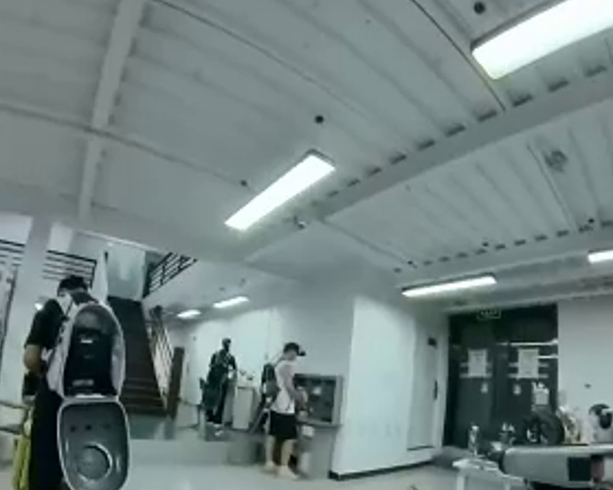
[request] Would you say point <359, 247> sits under 5.7 m away from the camera? True or false?
[reply] true
[request] Which is closer to the camera if you compare point <321, 203> and point <339, 286>?
[reply] point <321, 203>
[request] What distance separates point <532, 429> from the camera in meters?
[reply] 0.95
[request] Assess if point <108, 440> is at a larger distance from the camera than point <275, 137>. True or false?
[reply] false
